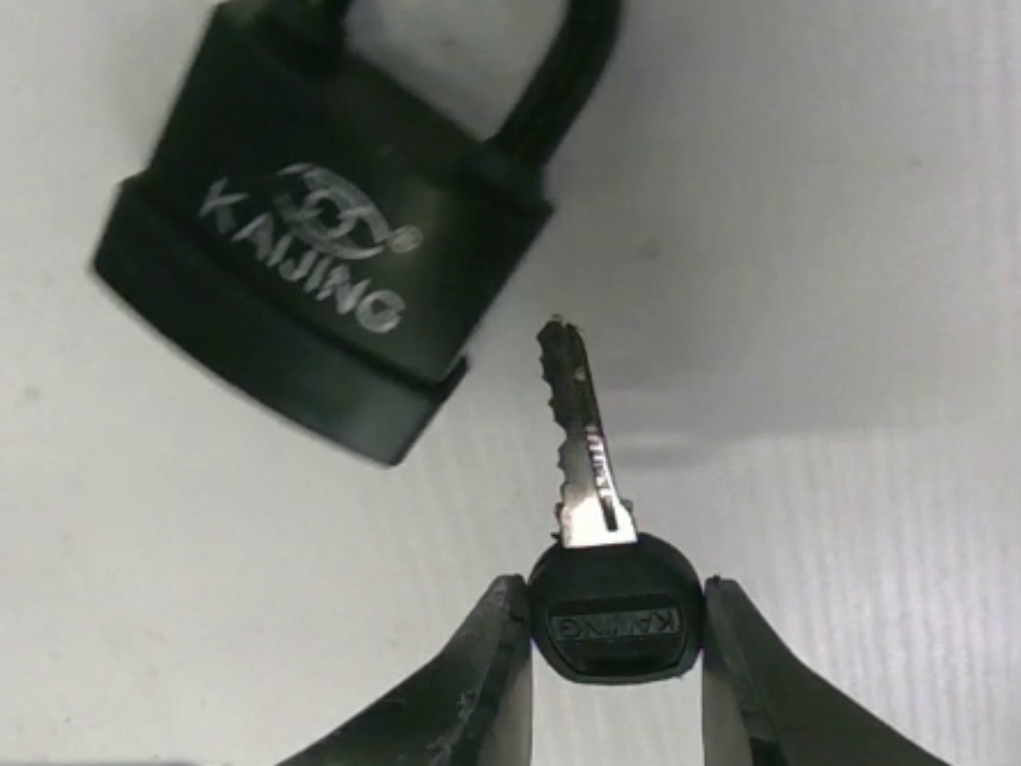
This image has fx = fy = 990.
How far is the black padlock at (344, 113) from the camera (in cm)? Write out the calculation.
True size ≈ 5.1 cm
Edge pixels: (205, 38), (545, 221)
Size in pixels = √((545 − 205)² + (221 − 38)²) = 386 px
Depth = focal length × true size ÷ size in pixels = 990 × 5.1 ÷ 386 = 13.1 cm
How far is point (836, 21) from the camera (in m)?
0.14
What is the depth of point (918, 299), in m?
0.16
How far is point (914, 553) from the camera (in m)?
0.18
